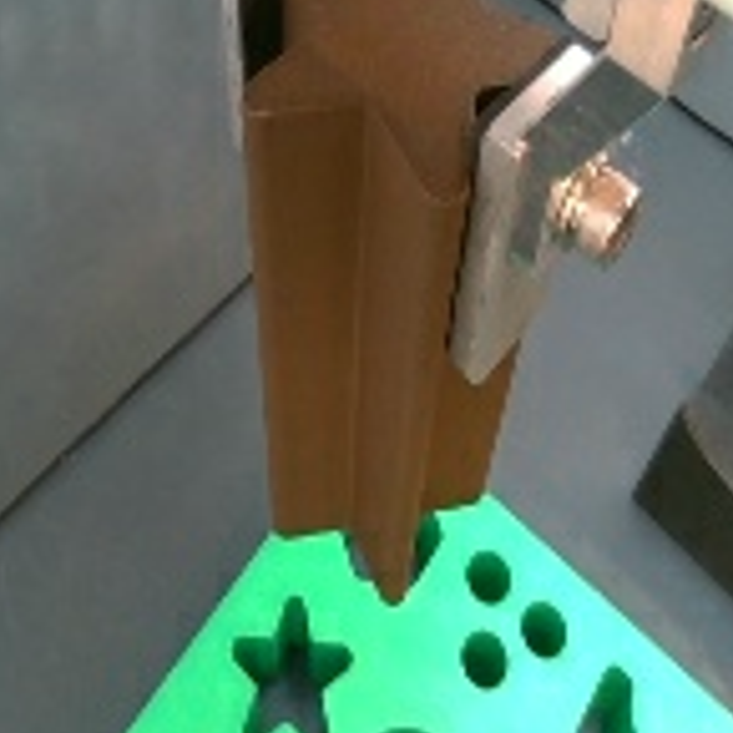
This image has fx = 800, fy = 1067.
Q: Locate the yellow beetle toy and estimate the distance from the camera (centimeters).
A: I can't tell, because I don't see any yellow beetle toy.
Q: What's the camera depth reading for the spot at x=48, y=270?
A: About 44.6 cm.
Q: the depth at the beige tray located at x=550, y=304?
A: I don't see the beige tray anywhere in the frame.
